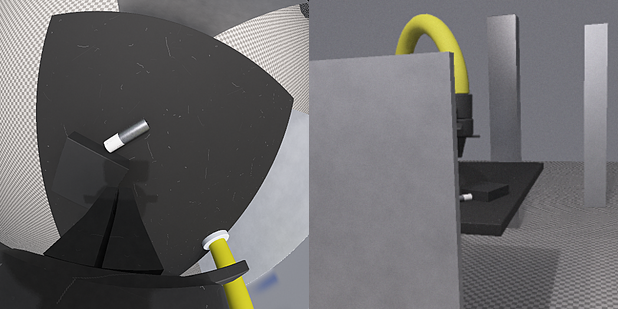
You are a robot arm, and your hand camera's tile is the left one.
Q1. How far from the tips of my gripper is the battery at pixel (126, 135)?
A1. Approx. 4.2in

